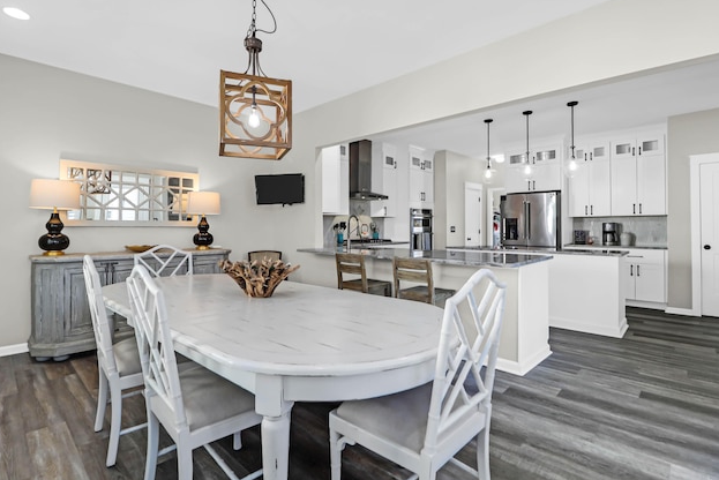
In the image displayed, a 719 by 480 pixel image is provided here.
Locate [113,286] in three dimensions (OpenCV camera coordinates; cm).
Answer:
(-163, 31, 246)

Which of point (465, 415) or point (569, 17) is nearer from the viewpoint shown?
point (465, 415)

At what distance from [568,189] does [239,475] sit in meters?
6.03

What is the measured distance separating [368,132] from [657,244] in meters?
4.76

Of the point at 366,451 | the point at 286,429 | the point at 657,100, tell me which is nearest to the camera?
the point at 286,429

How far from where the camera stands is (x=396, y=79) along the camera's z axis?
3588 mm

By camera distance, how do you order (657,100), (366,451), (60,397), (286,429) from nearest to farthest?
(286,429) → (366,451) → (60,397) → (657,100)

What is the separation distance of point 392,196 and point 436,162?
1427mm

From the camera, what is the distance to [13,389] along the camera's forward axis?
8.56 feet

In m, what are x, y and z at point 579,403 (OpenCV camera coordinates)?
(1.41, 1.05, 2.38)

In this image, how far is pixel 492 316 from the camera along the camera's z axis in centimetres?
135

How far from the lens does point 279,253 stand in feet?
15.9

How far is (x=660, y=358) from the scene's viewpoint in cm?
317

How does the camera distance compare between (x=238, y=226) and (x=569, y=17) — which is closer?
(x=569, y=17)

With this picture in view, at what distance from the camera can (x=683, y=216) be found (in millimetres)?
4695

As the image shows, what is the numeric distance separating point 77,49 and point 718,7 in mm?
4499

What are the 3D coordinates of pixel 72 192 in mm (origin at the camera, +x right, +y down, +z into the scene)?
(-2548, -425, 3297)

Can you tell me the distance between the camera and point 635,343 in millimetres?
3567

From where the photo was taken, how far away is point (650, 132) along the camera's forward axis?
5.20 metres

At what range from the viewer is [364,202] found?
5.97m

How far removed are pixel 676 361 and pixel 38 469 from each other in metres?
4.35

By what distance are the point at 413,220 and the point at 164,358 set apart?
5578 mm

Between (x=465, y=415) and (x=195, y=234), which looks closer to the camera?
(x=465, y=415)
